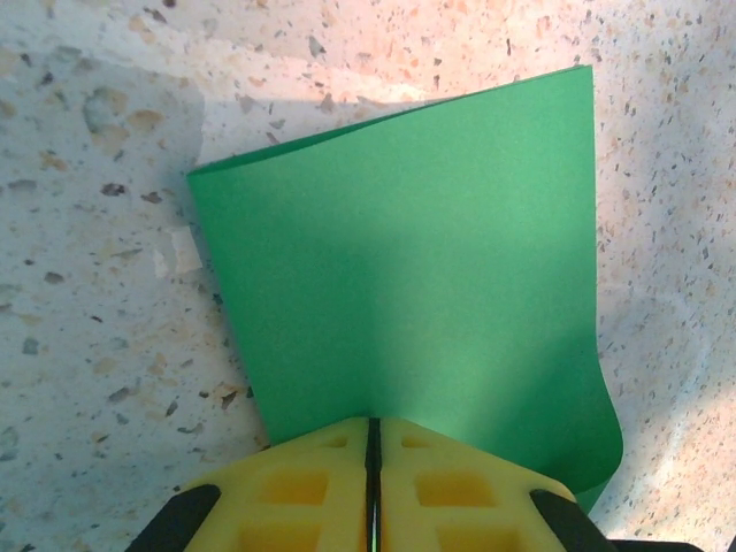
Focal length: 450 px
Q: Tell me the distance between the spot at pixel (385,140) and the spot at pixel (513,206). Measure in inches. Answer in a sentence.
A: The spot at pixel (513,206) lies at a distance from the spot at pixel (385,140) of about 1.4 in.
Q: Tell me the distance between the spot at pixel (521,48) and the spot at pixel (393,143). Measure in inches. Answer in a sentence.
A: The spot at pixel (393,143) lies at a distance from the spot at pixel (521,48) of about 1.5 in.
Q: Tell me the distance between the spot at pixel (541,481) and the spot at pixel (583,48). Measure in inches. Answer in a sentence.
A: The spot at pixel (583,48) lies at a distance from the spot at pixel (541,481) of about 3.6 in.
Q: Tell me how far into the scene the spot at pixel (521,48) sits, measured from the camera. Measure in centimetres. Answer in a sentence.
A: The spot at pixel (521,48) appears at a camera distance of 9.1 cm.
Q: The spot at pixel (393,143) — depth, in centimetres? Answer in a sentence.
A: The spot at pixel (393,143) lies at roughly 7.9 cm from the camera.
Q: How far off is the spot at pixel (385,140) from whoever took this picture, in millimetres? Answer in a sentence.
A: The spot at pixel (385,140) lies at roughly 79 mm from the camera.
